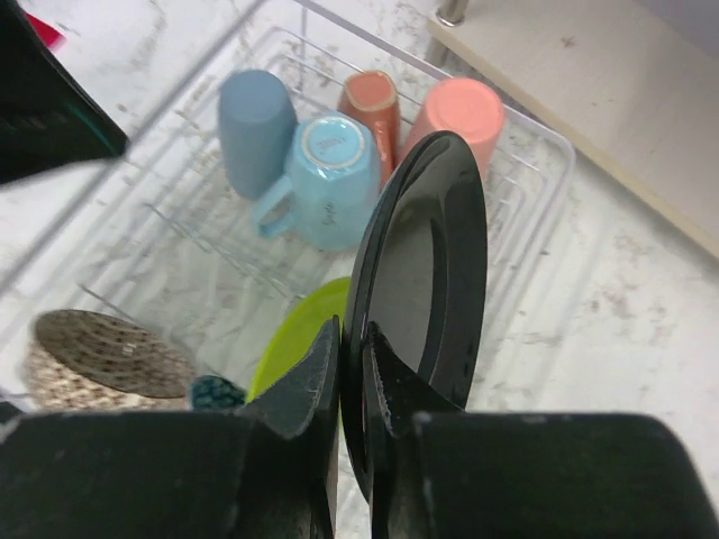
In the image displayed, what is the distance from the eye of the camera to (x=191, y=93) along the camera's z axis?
0.47m

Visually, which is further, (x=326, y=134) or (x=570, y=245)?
(x=570, y=245)

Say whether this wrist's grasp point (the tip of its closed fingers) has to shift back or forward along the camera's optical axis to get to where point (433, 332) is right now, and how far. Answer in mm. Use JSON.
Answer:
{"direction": "forward", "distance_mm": 69}

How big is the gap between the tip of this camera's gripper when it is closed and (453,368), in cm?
9.6

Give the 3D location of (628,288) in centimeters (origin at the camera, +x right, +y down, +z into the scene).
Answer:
(28.6, 1.8, 46.0)

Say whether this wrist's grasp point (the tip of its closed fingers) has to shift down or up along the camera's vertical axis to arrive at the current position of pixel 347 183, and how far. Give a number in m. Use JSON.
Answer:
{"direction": "up", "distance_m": 0.085}

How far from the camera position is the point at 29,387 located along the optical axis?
0.28 metres

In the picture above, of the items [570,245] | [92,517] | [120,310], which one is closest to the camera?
[92,517]

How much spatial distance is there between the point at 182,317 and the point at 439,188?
304 millimetres

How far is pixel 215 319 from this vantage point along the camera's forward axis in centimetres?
40.9

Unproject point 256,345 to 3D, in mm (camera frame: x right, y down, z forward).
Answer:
(-93, 69, 406)

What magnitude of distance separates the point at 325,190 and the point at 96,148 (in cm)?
15.5

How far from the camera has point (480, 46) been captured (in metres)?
0.45

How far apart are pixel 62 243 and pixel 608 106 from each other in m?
0.56

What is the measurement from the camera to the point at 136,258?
418 mm

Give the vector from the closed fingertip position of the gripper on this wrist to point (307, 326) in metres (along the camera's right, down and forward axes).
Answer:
(-0.032, 0.017, 0.151)

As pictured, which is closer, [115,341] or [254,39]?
[115,341]

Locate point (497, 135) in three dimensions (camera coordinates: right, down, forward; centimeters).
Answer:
(10.1, -9.8, 31.8)

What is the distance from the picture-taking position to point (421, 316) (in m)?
0.21

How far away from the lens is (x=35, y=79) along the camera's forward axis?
167 millimetres

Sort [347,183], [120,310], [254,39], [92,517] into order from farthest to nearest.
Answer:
1. [254,39]
2. [120,310]
3. [347,183]
4. [92,517]

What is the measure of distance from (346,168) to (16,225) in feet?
1.10

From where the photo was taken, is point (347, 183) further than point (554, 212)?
No

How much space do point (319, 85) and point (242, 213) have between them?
0.577ft

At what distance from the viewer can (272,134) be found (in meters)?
0.34

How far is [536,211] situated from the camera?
0.47 m

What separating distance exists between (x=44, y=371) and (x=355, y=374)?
24.4cm
